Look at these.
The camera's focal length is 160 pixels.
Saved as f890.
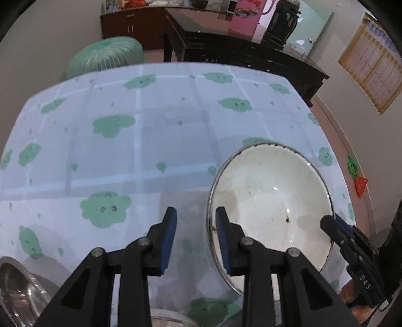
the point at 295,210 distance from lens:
17.7 centimetres
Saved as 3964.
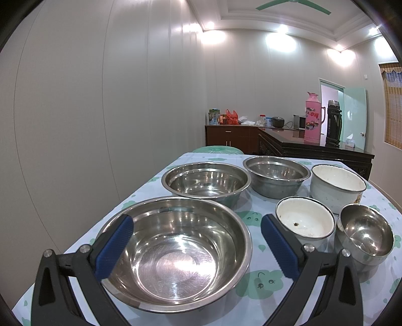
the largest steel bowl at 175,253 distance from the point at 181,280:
4.3 centimetres
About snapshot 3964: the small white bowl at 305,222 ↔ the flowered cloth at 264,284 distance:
15.0 centimetres
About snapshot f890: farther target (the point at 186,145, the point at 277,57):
the point at 277,57
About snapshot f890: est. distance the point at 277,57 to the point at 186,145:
70.6 centimetres
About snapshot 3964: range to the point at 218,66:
264.8 centimetres
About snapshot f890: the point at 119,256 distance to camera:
6.4 centimetres
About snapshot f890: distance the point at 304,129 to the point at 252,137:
15.5 centimetres
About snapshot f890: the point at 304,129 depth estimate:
28.4 centimetres
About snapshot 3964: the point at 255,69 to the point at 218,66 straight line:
74.6 centimetres
